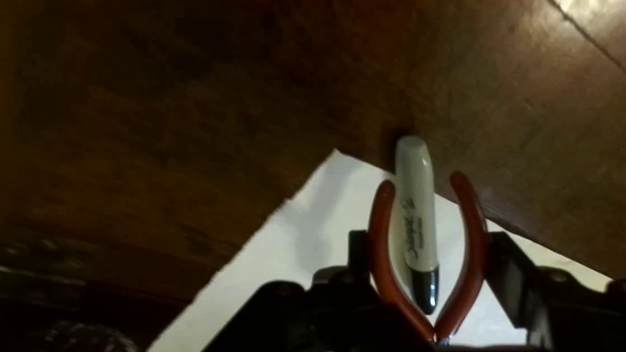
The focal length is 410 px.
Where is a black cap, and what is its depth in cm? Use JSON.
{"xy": [424, 278], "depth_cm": 24.8}
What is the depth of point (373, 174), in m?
0.214
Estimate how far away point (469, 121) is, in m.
0.201
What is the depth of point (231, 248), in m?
0.235
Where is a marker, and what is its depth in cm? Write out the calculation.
Pixel: (414, 167)
Endpoints: (403, 226), (434, 223)
Apparent span = √((434 − 403)² + (226 − 223)²) = 31 px
Real span ≈ 1.6 cm
Depth = focal length × real span / apparent span = 410 × 1.6 / 31 = 21.2 cm
